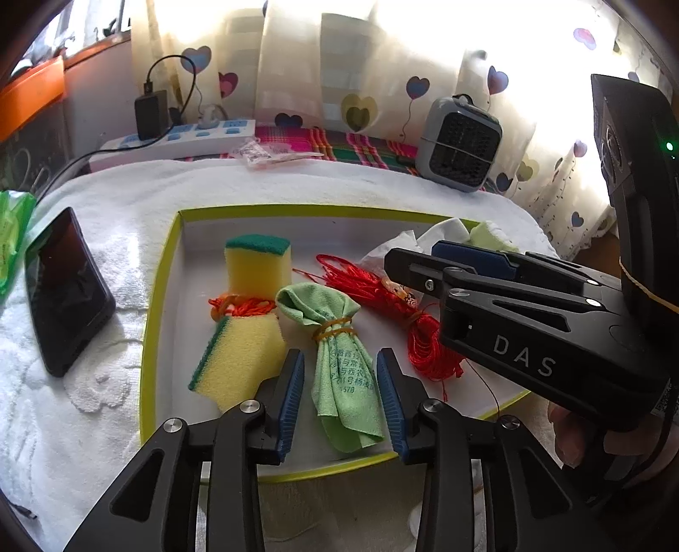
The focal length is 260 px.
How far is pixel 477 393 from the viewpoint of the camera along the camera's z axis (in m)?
0.14

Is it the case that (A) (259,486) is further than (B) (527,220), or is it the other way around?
(B) (527,220)

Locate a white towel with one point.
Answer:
(106, 263)

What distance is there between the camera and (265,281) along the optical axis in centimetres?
12.8

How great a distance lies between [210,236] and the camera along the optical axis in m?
0.16

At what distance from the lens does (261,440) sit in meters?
0.07

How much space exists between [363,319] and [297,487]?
10.4 cm

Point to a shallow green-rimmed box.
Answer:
(161, 271)

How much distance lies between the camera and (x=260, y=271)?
0.13 metres

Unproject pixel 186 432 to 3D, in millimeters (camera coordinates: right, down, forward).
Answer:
(-49, 46, 64)

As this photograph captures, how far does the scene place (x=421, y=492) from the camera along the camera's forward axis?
0.10 metres

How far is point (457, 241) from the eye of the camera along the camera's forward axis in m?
0.19

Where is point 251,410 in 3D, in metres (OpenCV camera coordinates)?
(-0.029, 0.040, 0.076)

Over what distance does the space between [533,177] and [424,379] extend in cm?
63.5

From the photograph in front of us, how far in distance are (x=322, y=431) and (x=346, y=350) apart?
43 mm

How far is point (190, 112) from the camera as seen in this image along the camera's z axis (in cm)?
28.4

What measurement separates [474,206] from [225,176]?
0.31 meters

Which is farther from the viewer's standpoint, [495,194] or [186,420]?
[495,194]

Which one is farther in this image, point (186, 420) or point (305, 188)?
point (305, 188)
